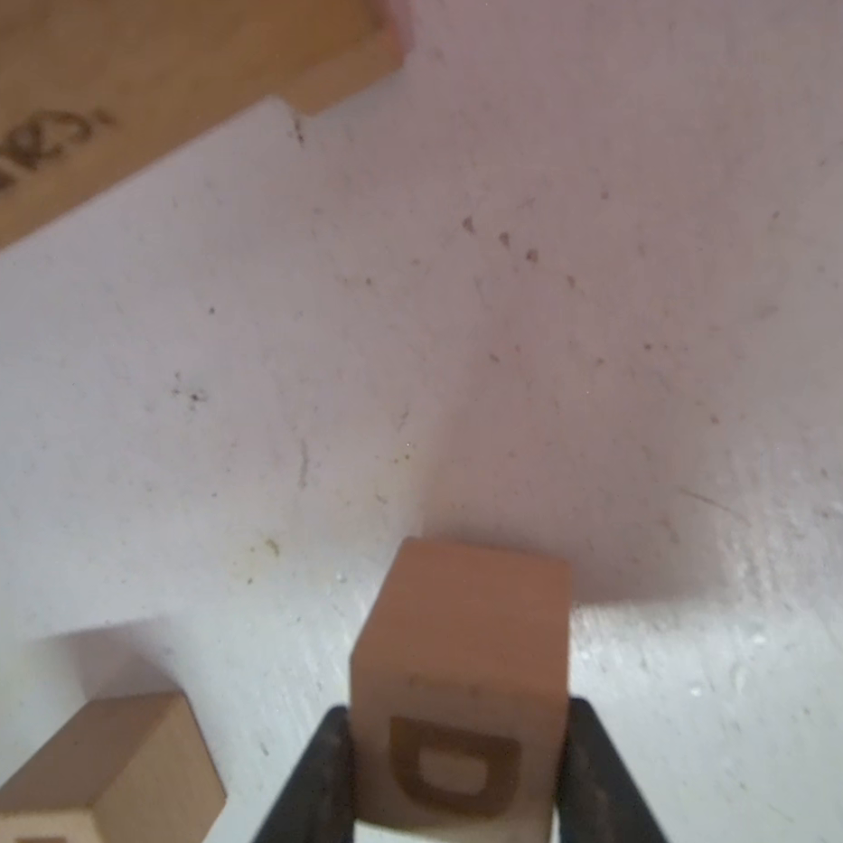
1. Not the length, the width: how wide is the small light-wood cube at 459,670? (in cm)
~2.9 cm
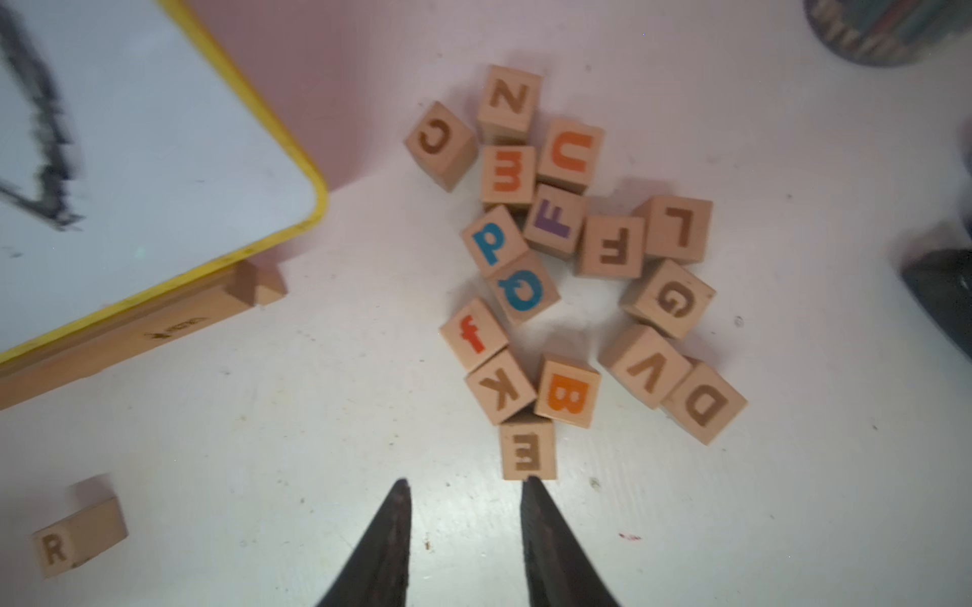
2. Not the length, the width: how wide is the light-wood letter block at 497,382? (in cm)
~3.0 cm
